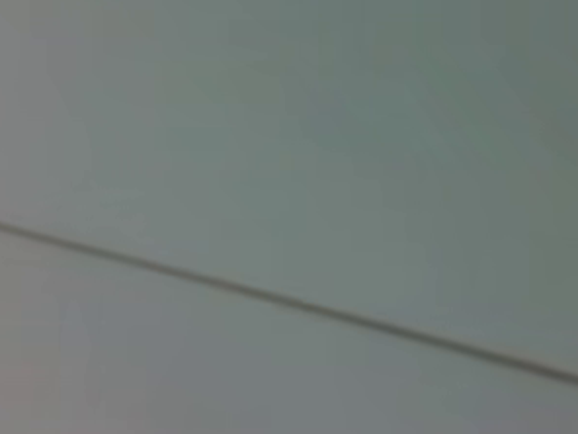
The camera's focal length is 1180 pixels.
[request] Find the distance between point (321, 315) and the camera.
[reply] Roughly 50.3 centimeters.
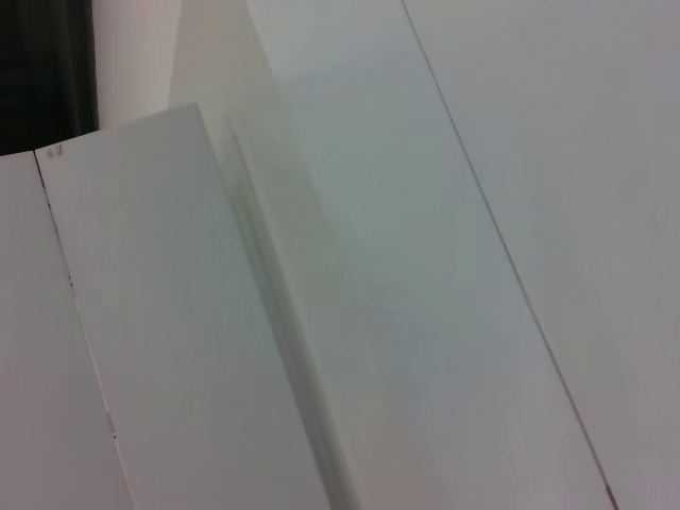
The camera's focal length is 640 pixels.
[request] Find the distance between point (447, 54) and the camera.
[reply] Roughly 57.2 centimeters.
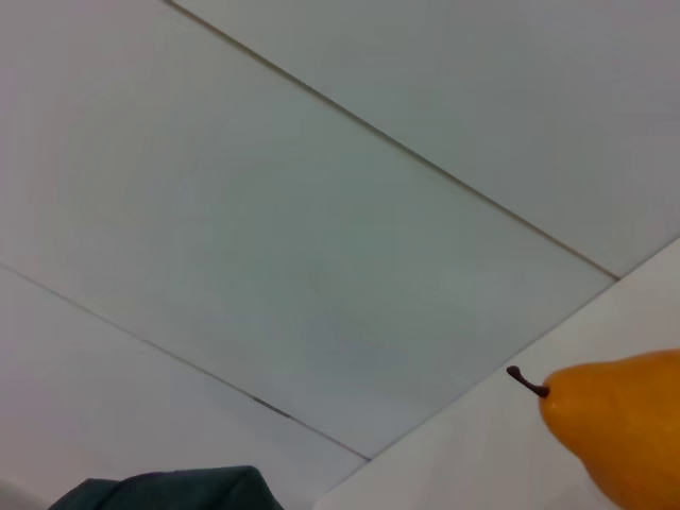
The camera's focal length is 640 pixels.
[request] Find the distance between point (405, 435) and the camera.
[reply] Roughly 61.4 centimeters.
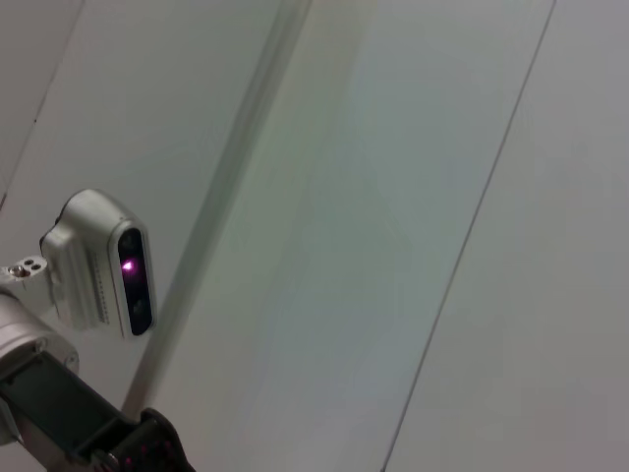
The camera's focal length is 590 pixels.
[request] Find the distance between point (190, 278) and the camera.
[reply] Roughly 85.0 centimeters.
